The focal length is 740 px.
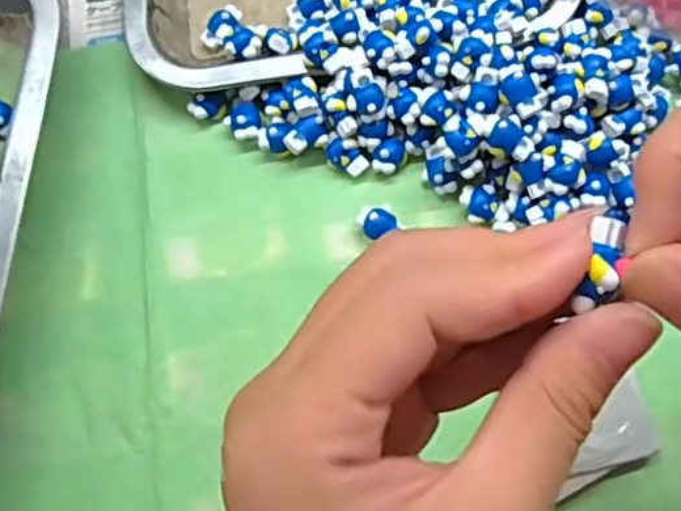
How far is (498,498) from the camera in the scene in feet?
0.496

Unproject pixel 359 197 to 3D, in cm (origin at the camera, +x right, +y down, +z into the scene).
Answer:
(0.9, -2.7, 32.5)

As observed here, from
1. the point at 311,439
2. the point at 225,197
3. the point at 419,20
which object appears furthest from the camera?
the point at 225,197

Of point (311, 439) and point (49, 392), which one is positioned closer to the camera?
point (311, 439)

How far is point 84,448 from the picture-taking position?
1.023 feet

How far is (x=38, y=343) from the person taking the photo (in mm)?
323

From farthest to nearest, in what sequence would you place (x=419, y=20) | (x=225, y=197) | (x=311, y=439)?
(x=225, y=197), (x=419, y=20), (x=311, y=439)

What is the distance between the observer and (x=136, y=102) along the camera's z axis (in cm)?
34.4

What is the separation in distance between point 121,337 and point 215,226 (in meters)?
0.057

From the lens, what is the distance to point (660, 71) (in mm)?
319

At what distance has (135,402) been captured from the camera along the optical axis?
31.3cm

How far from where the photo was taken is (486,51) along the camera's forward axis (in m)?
0.297

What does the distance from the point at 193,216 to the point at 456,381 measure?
17.7cm

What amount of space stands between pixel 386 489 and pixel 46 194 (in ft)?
0.794

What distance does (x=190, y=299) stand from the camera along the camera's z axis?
1.048 feet

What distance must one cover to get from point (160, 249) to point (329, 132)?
0.086 m

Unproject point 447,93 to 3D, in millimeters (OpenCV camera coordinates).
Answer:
(45, -69, 304)

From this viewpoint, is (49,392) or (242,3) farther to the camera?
(242,3)

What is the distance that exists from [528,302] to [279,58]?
211 millimetres

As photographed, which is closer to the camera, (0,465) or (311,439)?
(311,439)

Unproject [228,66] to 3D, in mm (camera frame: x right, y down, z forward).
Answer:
(-48, -84, 322)

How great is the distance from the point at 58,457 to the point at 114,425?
23mm

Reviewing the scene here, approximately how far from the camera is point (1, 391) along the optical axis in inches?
12.50
